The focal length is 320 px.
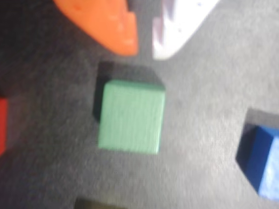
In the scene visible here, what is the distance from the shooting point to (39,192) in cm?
15.1

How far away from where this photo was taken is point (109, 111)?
0.430ft

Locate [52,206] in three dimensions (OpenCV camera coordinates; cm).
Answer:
(-4.1, 4.9, 15.2)

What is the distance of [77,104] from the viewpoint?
5.81 inches

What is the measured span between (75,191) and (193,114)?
67 mm

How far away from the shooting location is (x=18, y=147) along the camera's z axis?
0.149 metres

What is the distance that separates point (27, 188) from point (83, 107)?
0.047m

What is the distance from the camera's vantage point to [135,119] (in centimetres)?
13.1

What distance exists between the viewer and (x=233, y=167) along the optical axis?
0.507 ft

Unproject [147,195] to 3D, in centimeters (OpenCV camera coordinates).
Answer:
(0.4, 4.5, 15.5)

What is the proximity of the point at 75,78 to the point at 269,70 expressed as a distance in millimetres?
93

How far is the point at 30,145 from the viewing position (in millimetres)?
149

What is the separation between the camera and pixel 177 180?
0.155 m

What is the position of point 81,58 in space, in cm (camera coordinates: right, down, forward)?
(-2.6, -2.1, 14.6)

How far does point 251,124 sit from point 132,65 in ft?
0.211

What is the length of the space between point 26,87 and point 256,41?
11.0 centimetres

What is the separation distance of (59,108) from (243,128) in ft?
0.288

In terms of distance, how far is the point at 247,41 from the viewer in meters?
0.150
